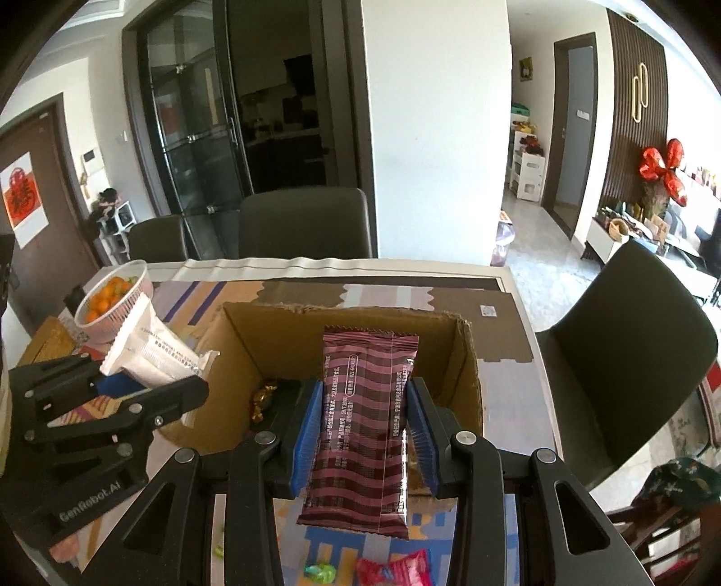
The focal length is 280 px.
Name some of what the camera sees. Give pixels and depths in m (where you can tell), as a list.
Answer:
- maroon striped snack bar (365, 406): 0.113 m
- gold-wrapped sweet (262, 401): 0.301 m
- pink packet (397, 570)
- white bag (149, 347): 0.113 m
- open cardboard box (352, 316): 0.238 m

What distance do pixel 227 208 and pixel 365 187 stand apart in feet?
3.121

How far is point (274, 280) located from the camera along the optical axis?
1.806ft

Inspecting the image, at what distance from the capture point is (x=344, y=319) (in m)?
0.242

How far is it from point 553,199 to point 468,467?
3.669m

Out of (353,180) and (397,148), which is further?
(353,180)

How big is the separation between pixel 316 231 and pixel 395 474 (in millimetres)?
647

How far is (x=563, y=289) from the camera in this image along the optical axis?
159.1 cm

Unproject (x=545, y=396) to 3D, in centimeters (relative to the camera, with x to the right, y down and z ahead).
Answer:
(24.7, 11.7, 30.8)

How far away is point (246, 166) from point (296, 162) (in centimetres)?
192.5

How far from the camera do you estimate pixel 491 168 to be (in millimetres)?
1025

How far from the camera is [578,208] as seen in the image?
1.842 m

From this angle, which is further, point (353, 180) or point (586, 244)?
point (586, 244)

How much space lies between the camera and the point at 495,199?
3.681ft

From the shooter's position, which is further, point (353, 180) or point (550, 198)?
point (550, 198)

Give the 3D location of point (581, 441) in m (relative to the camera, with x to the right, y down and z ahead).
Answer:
(0.488, 0.294, 0.431)

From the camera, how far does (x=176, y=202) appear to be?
4.962 ft

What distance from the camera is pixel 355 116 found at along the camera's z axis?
99.8 centimetres
